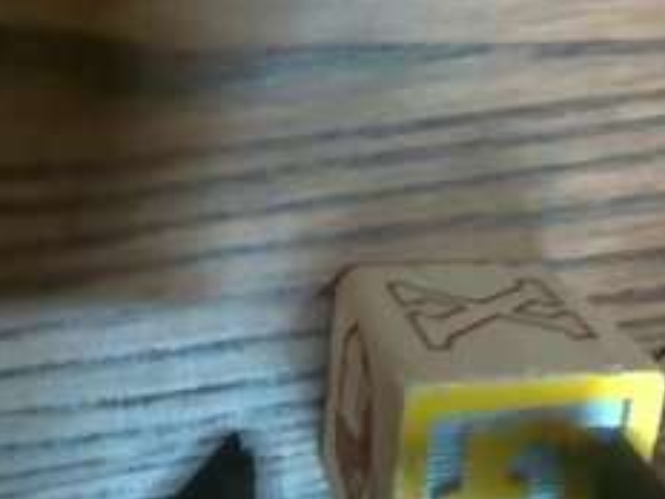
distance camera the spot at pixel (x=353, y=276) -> Roughly 11.8cm.
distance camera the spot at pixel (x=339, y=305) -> Roughly 11.9cm.
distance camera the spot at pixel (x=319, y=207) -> Roughly 11.6cm.
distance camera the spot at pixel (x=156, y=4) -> Roughly 10.3cm.
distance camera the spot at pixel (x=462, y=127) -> Roughly 11.6cm.
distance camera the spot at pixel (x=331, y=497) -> Roughly 12.2cm.
